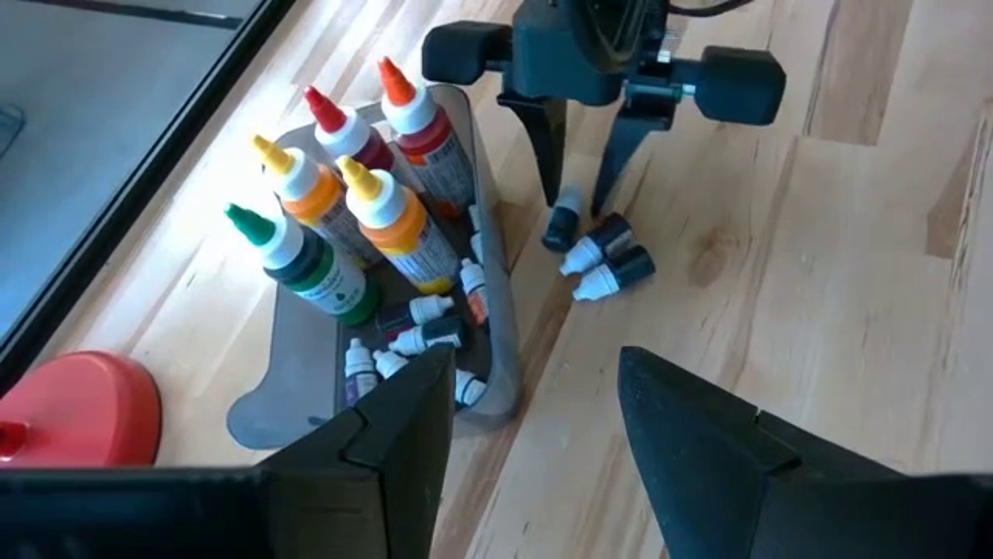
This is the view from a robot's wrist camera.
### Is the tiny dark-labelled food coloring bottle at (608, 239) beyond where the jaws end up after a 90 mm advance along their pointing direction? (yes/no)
Yes

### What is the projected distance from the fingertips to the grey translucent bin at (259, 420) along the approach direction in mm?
111 mm ahead.

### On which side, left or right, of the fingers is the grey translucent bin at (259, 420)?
Pretty sure it's left.

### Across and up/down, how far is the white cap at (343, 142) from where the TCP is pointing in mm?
The move is 96 mm to the left and 34 mm up.

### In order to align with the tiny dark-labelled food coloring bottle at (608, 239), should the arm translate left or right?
I'd say right.

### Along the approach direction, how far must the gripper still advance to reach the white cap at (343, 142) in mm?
Around 188 mm to go.

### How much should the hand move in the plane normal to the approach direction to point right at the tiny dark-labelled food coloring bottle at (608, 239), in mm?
To line the gripper up with the tiny dark-labelled food coloring bottle at (608, 239) in its own frame, it should move 53 mm to the right and 21 mm down.

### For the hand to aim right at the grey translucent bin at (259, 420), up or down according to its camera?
Nudge it down.

